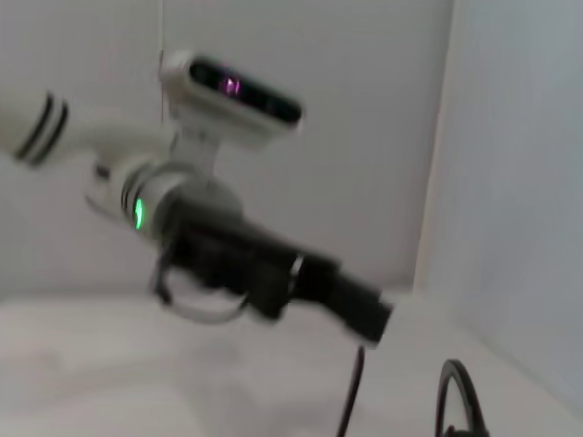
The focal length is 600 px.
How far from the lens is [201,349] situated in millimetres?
622

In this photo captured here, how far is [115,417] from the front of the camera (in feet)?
1.65

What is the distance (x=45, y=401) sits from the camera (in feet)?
1.71

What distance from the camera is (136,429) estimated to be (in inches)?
19.20

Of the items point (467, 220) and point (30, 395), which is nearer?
point (30, 395)

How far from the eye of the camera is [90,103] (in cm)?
70.1

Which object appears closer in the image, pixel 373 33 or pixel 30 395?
pixel 30 395

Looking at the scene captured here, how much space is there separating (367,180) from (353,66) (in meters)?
0.16

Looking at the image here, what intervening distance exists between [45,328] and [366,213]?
1.506ft

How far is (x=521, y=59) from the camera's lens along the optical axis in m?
0.71

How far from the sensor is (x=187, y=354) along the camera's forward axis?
0.61 meters

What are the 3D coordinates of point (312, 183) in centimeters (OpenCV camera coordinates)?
(2.9, -4.8, 83.2)

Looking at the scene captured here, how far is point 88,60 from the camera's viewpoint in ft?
2.27

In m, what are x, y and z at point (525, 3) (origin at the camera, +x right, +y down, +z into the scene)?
(0.274, -0.252, 0.709)

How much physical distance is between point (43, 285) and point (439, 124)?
1.883ft

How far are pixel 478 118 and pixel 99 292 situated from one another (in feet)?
1.76

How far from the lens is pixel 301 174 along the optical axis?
0.82m

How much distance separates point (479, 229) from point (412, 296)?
0.452 ft

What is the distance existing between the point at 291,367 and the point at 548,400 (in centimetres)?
26.3

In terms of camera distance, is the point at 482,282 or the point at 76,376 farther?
the point at 482,282

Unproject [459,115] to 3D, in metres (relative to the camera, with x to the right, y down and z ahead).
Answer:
(0.229, -0.140, 0.819)
